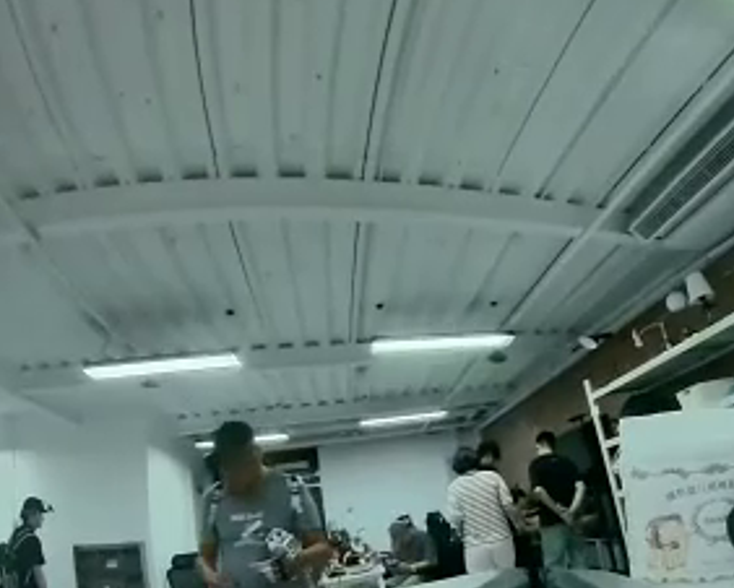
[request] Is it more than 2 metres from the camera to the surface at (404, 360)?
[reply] Yep.
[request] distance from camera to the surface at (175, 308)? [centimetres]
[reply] 338.2 centimetres.
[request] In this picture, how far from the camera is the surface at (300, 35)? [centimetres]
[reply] 164.9 centimetres.
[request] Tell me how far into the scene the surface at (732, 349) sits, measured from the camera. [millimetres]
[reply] 2075 millimetres.
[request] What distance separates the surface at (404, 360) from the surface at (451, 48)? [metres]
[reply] 3.516 metres.
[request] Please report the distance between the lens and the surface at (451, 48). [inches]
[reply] 65.7 inches.
